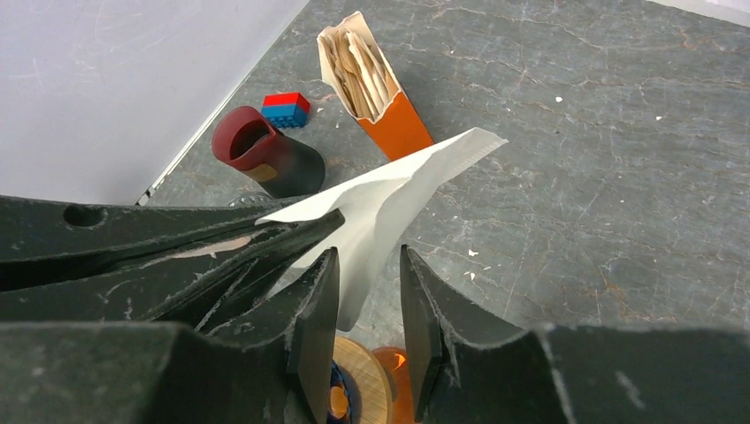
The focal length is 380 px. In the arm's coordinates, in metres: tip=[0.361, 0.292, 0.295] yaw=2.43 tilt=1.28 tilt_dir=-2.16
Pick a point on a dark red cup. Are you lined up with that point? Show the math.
Dark red cup: at (293, 180)
Where the gripper would land, going straight down: (369, 256)
Gap right in the picture: about -0.203 m
Gap up in the picture: about 0.177 m
Picture right, in the arm's axes = (cos(yaw), sin(yaw)) = (cos(2.43), sin(2.43)) = (-0.757, 0.653)
Picture up, in the arm's axes = (-sin(yaw), cos(yaw)) = (-0.653, -0.757)
Move = gap right * picture right + gap up * picture up = -0.203 * (-0.757, 0.653) + 0.177 * (-0.653, -0.757) = (0.038, -0.267) m
Goal = tip + move = (0.361, 0.292) + (0.038, -0.267) = (0.399, 0.025) m
Distance to move = sqrt(0.038^2 + (-0.267)^2) = 0.270 m
Lined up (within 0.02 m)? 0.270 >= 0.02, so no
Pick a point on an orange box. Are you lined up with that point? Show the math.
Orange box: at (397, 132)
Where the gripper would land, going straight down: (369, 256)
Gap right in the picture: about -0.050 m, ignoring height (the point only appears right of the landing spot because of the viewpoint)
Gap up in the picture: about 0.190 m
Picture right, in the arm's axes = (cos(yaw), sin(yaw)) = (cos(2.43), sin(2.43)) = (-0.757, 0.653)
Picture up, in the arm's axes = (-sin(yaw), cos(yaw)) = (-0.653, -0.757)
Move = gap right * picture right + gap up * picture up = -0.050 * (-0.757, 0.653) + 0.190 * (-0.653, -0.757) = (-0.086, -0.176) m
Goal = tip + move = (0.361, 0.292) + (-0.086, -0.176) = (0.275, 0.116) m
Distance to move = sqrt((-0.086)^2 + (-0.176)^2) = 0.196 m
Lined up (within 0.02 m)? 0.196 >= 0.02, so no
